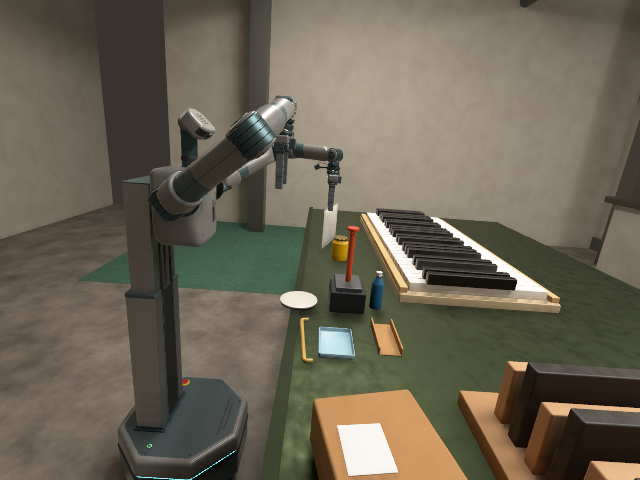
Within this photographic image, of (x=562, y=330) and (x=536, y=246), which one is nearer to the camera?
(x=562, y=330)

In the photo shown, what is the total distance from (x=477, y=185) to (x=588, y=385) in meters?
5.885

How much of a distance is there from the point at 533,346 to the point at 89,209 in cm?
714.6

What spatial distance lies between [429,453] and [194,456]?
115.5 centimetres

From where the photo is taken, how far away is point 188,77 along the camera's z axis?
5.622 meters

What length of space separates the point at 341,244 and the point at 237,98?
178.61 inches

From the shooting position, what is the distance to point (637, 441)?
0.651 meters

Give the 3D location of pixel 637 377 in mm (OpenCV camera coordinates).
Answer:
(731, 316, 788)

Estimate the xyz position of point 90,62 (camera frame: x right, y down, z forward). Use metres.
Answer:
(-4.046, -3.129, 6.039)

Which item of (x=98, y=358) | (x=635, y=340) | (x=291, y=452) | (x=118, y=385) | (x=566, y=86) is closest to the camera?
(x=291, y=452)

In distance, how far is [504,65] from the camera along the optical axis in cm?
555.0

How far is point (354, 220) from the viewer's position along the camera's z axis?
3.382m

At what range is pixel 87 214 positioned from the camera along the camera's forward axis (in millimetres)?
6091

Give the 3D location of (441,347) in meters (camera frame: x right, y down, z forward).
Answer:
(0.473, 0.419, 1.334)

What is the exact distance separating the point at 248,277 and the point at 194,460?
256.0 cm

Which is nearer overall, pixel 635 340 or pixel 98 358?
pixel 635 340

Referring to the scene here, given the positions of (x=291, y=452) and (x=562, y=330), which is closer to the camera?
(x=291, y=452)

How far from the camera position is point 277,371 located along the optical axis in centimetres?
240.5

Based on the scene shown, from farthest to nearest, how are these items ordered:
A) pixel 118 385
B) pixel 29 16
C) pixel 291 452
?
pixel 29 16
pixel 118 385
pixel 291 452

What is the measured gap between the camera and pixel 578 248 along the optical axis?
6.344 m

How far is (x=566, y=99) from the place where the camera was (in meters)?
5.689

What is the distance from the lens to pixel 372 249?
2.501 meters

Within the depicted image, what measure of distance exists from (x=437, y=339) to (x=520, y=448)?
55.7 centimetres
